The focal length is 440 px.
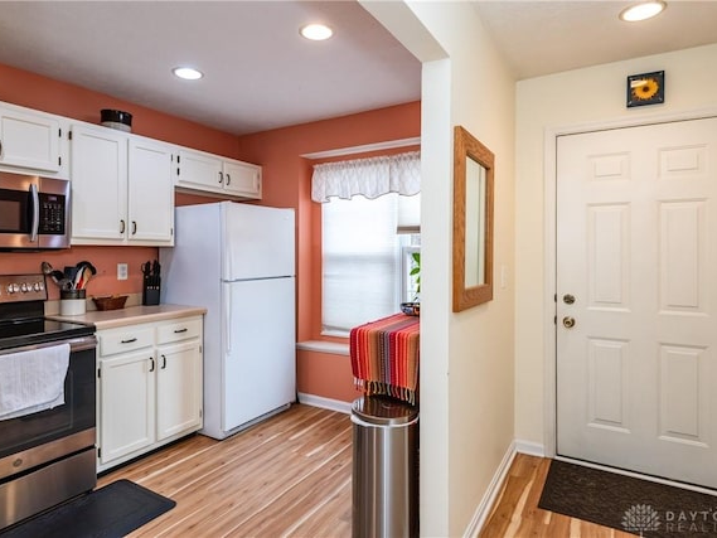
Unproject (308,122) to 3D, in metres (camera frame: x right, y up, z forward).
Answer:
(-0.43, 1.23, 3.75)

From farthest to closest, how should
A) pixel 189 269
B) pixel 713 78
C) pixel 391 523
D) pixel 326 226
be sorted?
pixel 326 226 → pixel 189 269 → pixel 713 78 → pixel 391 523

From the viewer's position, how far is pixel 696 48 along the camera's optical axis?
7.70ft

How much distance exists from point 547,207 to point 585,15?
3.53 ft

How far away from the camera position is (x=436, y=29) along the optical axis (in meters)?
1.58

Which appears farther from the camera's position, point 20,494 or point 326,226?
point 326,226

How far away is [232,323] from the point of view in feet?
10.3

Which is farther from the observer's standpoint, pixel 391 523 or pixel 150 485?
pixel 150 485

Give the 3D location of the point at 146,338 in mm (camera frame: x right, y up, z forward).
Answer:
(-1343, -440, 2818)

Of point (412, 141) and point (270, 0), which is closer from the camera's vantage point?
point (270, 0)

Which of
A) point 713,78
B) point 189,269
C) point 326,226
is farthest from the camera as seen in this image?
point 326,226

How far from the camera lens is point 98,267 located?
3098 mm

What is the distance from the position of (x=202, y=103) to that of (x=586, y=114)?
261 cm

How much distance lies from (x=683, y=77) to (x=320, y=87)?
2099 mm

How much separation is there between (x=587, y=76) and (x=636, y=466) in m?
2.31

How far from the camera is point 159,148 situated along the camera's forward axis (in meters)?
3.16

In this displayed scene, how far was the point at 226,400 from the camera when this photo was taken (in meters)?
3.11

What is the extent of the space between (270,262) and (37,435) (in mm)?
1772

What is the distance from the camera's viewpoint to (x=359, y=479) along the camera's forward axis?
1.91 metres

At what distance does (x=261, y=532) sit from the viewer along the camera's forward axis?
2096mm

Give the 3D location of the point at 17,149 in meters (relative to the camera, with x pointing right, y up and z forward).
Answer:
(-1.85, 0.65, 2.41)

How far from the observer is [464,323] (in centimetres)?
191

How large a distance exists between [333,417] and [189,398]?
3.62ft
